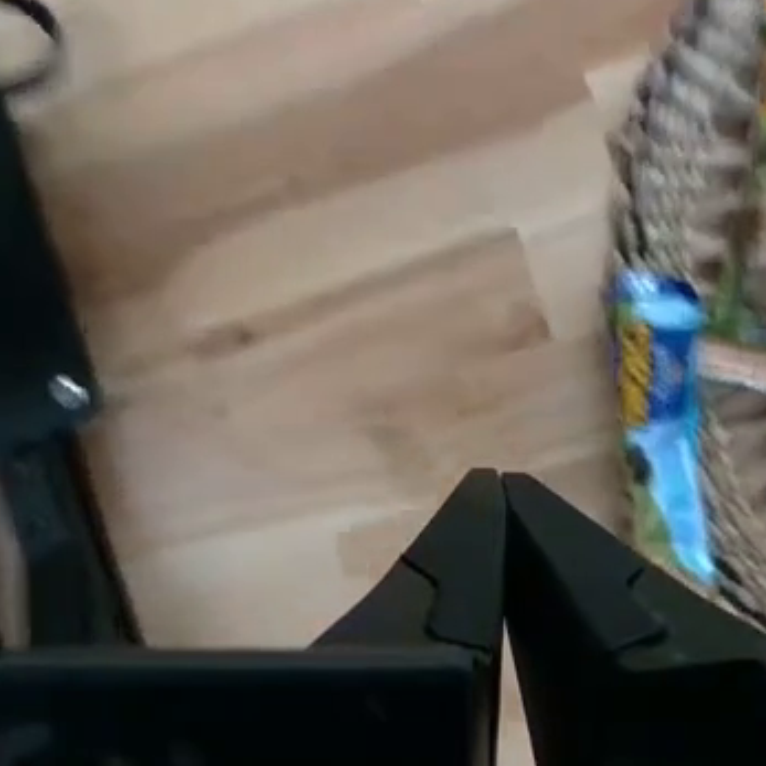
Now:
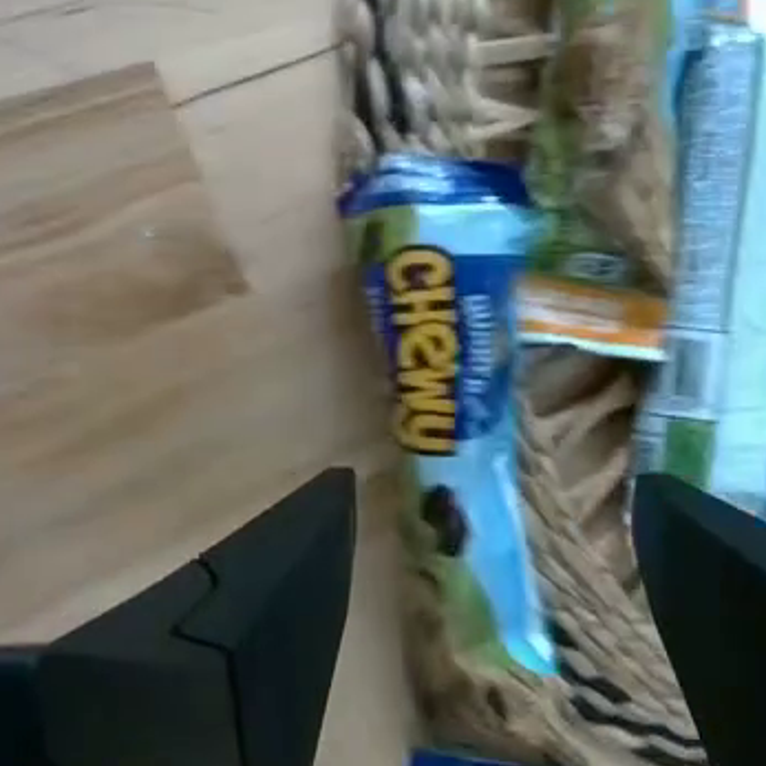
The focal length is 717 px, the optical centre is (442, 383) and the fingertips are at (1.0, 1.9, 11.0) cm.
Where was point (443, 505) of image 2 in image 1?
[637, 457]
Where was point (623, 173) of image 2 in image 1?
out of view
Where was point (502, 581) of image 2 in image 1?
[677, 514]
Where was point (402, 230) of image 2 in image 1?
[629, 314]
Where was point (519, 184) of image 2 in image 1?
[692, 291]
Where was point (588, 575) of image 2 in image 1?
[751, 535]
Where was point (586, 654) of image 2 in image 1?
[750, 591]
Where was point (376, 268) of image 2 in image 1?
[617, 332]
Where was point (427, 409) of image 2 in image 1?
[636, 405]
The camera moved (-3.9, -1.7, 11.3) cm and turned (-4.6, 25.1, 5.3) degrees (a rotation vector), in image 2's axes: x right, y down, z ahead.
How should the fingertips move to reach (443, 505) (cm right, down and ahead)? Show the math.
Same point in image 1: (637, 457)
Lens distortion: small
Corrected for the turn = (637, 457) rotated by (4.6, -25.1, -5.3) degrees = (320, 394)
Disparity in x = 320 - 443 = -123 px
Pixels from centre = 320 - 442 = -122 px
Depth = (focal length * move right - pixels from centre * move ahead) / disparity = (717 * (-3.9) - (-122) * 11.3) / (-123) = (-2796.3 - (-1378.6)) / (-123) = -1417.7 / (-123) = 11.5 cm
Right of the camera = (x - centre x) * depth / focal length = (443 - 442) * 11.5 / 717 = 0.0 cm
Down from the camera = (y - centre y) * depth / focal length = (505 - 383) * 11.5 / 717 = 2.0 cm
Offset = (right, down, depth) - fingertips = (0.0, 2.0, 11.5) - (1.0, 1.9, 11.0) = (-1.0, 0.1, 0.5) cm
Between the fingers? yes
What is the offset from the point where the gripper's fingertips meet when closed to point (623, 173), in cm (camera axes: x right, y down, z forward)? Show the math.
Same point in image 1: out of view, so can't triangulate
Depth: about 13.9 cm
Right of the camera = (x - centre x) * depth / focal length = (623 - 442) * 13.9 / 717 = 3.5 cm
Down from the camera = (y - centre y) * depth / focal length = (173 - 383) * 13.9 / 717 = -4.1 cm
Offset = (right, down, depth) - fingertips = (3.5, -4.1, 13.9) - (1.0, 1.9, 11.0) = (2.5, -6.0, 2.9) cm
Between the fingers? no
